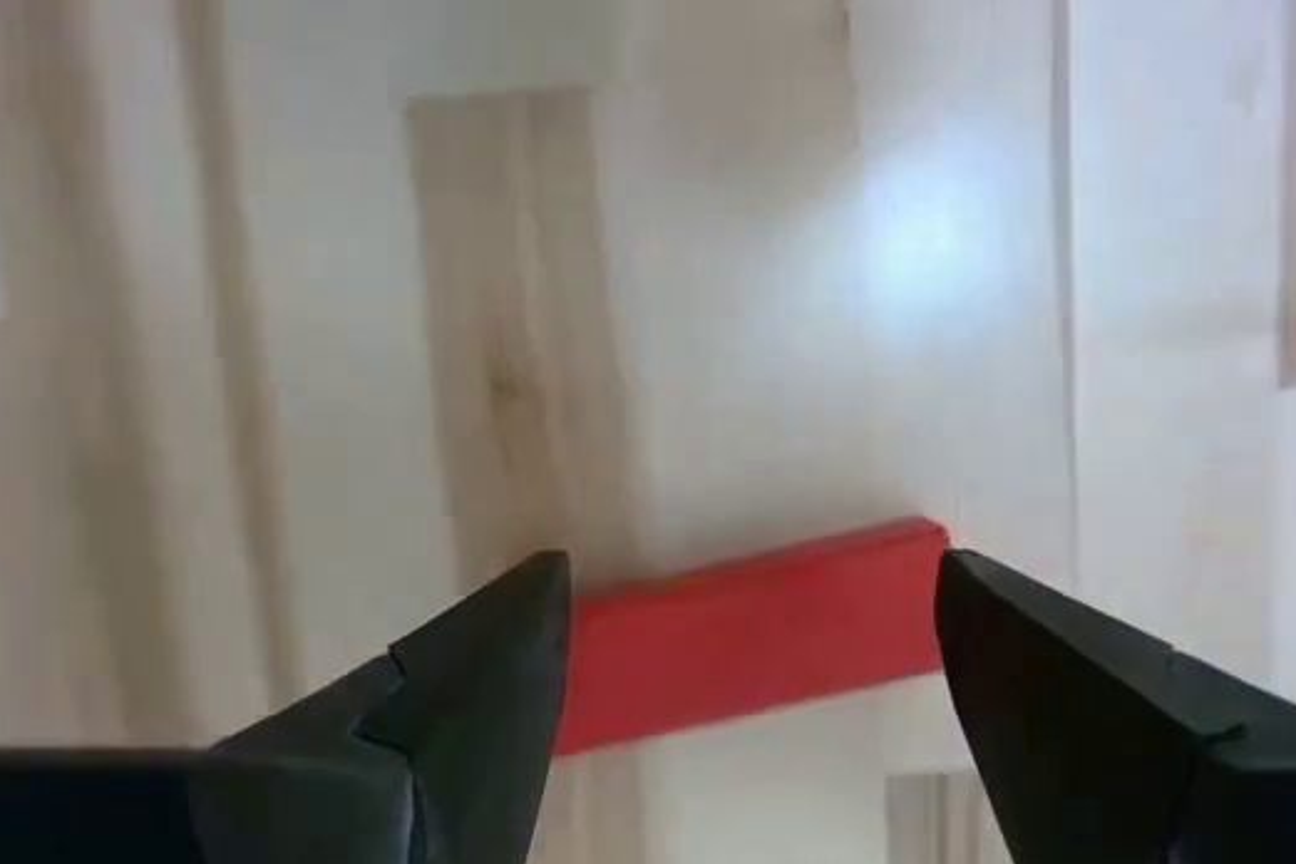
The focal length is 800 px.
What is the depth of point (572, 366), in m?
0.161
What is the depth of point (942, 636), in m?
0.104
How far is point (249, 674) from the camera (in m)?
0.171
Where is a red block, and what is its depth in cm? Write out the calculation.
Location: (795, 624)
Opposite edges: (733, 562), (767, 709)
Size in pixels = √((767 - 733)² + (709 - 562)²) = 151 px
Real size ≈ 2.9 cm
Distance = focal length · real size / size in pixels = 800 · 2.9 / 151 = 15.4 cm
